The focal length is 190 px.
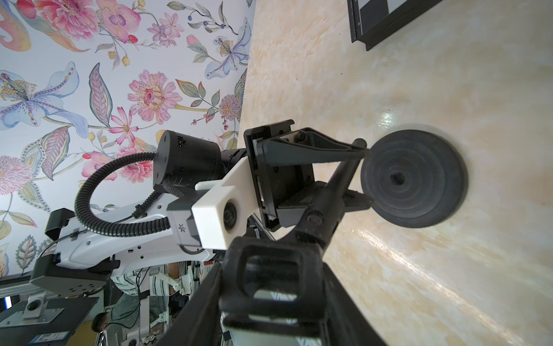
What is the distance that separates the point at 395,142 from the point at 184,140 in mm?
254

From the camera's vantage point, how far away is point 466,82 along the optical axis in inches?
8.10

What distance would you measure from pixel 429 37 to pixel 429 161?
14.0cm

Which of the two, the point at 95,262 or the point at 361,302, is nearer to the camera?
the point at 95,262

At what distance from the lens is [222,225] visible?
0.389 feet

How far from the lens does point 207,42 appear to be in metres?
0.645

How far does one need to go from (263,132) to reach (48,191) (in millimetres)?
732

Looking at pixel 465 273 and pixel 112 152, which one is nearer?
pixel 465 273

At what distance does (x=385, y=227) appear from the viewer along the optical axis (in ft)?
0.903

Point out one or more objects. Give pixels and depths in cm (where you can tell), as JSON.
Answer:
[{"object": "bench", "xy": [449, 285], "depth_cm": 21.8}, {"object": "pole", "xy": [335, 186]}]

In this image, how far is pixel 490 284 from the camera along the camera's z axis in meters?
0.191

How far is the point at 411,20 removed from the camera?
0.245 m

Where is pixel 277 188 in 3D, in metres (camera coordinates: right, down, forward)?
(0.007, 0.019, 0.179)

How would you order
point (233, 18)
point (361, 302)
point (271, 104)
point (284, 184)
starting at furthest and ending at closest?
point (233, 18), point (271, 104), point (361, 302), point (284, 184)

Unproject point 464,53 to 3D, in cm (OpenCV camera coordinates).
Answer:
(20.9, -11.2, 20.7)

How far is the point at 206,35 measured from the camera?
25.11 inches

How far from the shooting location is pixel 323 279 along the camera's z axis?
3.20 inches

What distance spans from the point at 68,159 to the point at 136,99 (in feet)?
0.796
